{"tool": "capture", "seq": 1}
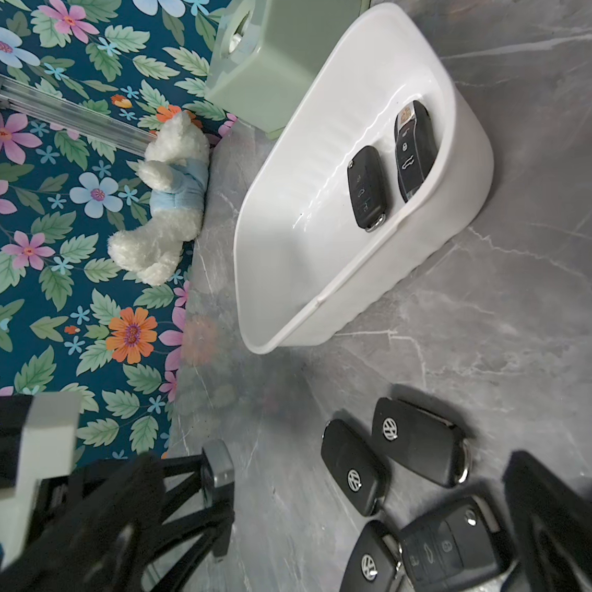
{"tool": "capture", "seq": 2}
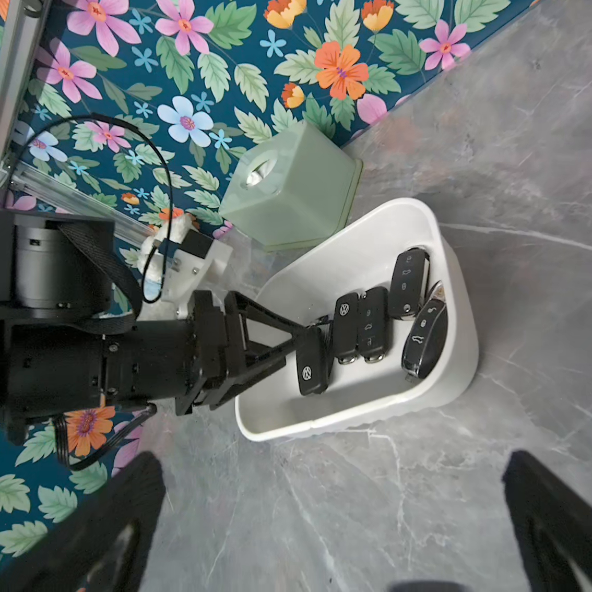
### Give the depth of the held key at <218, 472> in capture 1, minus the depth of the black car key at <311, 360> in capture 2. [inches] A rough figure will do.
-5 inches

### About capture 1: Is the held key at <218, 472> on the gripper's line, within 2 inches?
nope

